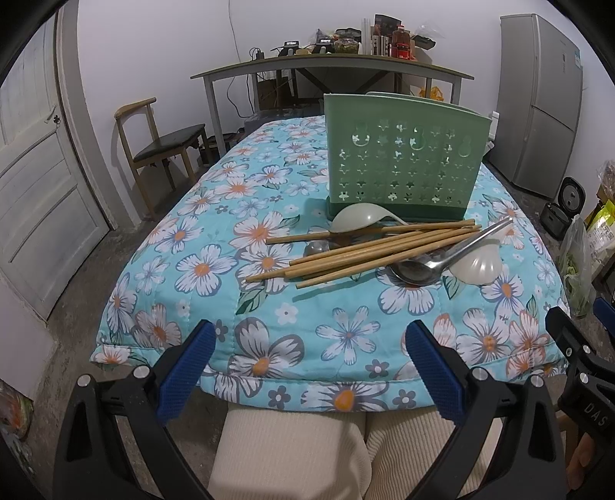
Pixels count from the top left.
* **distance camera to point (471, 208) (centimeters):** 27
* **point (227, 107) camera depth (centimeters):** 166
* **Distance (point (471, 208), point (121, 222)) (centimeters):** 166
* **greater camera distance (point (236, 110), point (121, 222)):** point (236, 110)
